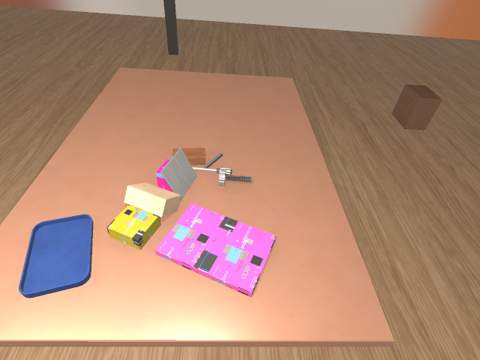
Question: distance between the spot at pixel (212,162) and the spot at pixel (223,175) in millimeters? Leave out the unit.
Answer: 112

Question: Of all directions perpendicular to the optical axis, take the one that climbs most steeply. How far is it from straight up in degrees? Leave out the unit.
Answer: 42

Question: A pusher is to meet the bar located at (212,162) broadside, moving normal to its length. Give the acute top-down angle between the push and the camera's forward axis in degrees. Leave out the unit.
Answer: 57

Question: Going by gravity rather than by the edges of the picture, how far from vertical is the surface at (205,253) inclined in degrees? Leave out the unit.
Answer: 90

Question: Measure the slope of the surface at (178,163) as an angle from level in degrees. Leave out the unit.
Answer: 62

